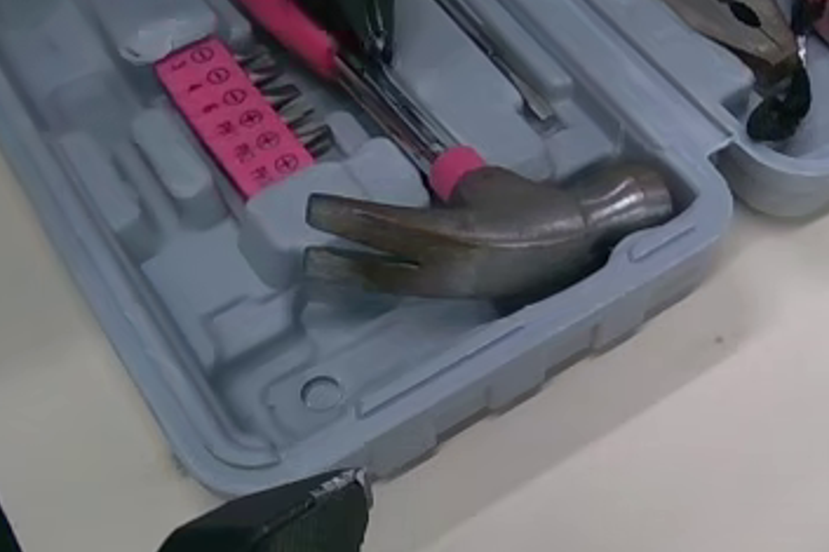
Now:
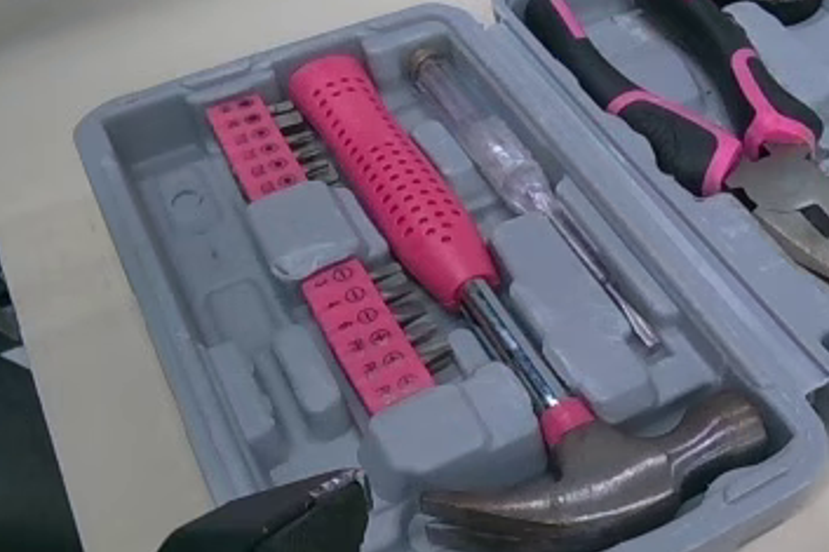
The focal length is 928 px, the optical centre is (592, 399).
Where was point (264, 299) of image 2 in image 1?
[115, 85]
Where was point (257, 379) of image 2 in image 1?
[116, 170]
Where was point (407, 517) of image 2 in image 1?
[299, 306]
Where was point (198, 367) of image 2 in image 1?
[47, 157]
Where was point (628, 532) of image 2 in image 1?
[533, 290]
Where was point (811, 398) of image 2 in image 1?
[714, 159]
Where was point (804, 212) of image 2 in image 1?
out of view
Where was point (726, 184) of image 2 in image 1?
out of view
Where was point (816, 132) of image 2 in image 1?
out of view
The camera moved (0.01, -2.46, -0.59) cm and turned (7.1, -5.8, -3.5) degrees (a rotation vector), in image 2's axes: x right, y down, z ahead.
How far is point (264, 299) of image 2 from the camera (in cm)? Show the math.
Same point in image 1: (115, 85)
Lens distortion: small
With the camera's turn undone = (115, 85) rotated by (-7.1, 5.8, 3.5) degrees = (257, 196)
Shift in y = 196 − 299 = -103 px
Pixels from centre = 196 − 399 = -203 px
Depth = (focal length × move down − pixels from centre × move ahead) ÷ shift = (928 × (-2.46) − (-203) × (-0.59)) ÷ (-103) = (-2282.88 − 119.77) ÷ (-103) = -2402.65 ÷ (-103) = 23.3 cm
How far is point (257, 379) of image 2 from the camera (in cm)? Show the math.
Same point in image 1: (116, 170)
Lens distortion: small
With the camera's turn undone = (116, 170) rotated by (-7.1, 5.8, 3.5) degrees = (249, 272)
Shift in y = 272 − 379 = -107 px
Pixels from centre = 272 − 399 = -127 px
Depth = (focal length × move down − pixels from centre × move ahead) ÷ shift = (928 × (-2.46) − (-127) × (-0.59)) ÷ (-107) = (-2282.88 − 74.93) ÷ (-107) = -2357.81 ÷ (-107) = 22.0 cm
